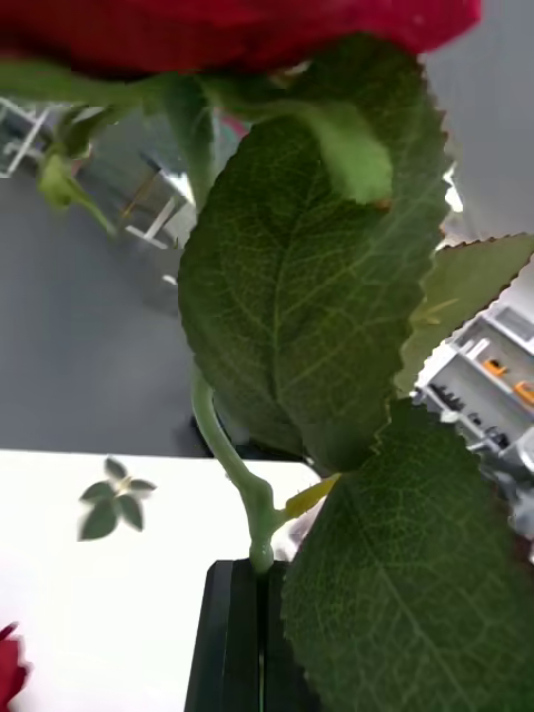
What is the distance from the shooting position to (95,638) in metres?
0.446

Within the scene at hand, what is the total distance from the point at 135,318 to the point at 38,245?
0.882 m

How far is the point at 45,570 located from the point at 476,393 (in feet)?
18.549

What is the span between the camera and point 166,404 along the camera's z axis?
2.622 meters

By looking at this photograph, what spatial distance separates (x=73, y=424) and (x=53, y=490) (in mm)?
1511

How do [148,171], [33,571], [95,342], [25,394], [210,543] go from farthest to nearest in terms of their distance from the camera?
[148,171], [95,342], [25,394], [210,543], [33,571]

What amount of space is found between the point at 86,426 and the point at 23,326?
0.718m

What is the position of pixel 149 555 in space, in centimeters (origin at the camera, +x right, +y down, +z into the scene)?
(-15.3, 26.6, 57.8)

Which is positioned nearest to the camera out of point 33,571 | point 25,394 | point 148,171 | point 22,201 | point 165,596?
point 33,571

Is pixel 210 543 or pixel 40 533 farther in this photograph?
pixel 210 543

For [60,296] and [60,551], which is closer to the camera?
[60,551]

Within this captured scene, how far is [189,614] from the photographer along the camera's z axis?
54.7 centimetres

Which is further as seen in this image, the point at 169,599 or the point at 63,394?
the point at 63,394

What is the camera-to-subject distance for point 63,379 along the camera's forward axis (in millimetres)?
2159

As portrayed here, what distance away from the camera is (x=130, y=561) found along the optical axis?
552 mm

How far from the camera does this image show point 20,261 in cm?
282.0

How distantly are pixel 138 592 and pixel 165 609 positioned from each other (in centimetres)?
4.0

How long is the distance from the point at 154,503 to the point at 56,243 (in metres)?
3.373

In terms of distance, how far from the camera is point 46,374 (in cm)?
209.8

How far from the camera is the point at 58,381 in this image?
2124 millimetres

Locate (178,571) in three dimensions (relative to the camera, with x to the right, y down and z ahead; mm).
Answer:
(-117, 293, 590)

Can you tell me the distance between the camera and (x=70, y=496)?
570mm

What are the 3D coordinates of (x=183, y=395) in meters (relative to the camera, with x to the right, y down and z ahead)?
(-0.531, 0.255, 2.847)
